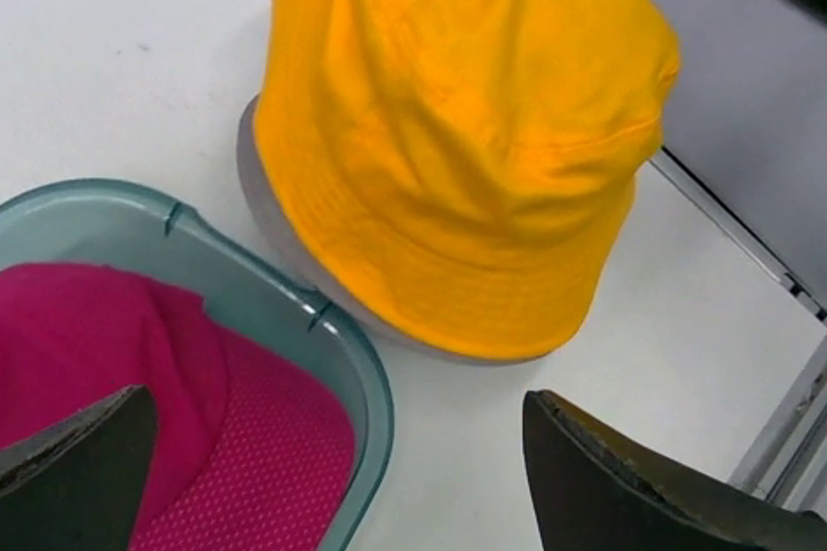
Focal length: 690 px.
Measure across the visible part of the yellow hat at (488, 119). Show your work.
Real size ≈ 19.2 cm
Edges: (263, 89), (660, 143)
Apparent size = √((660 - 263)² + (143 - 89)²) = 401 px
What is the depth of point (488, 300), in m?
0.334
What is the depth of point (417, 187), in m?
0.288
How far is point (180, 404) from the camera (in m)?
0.329
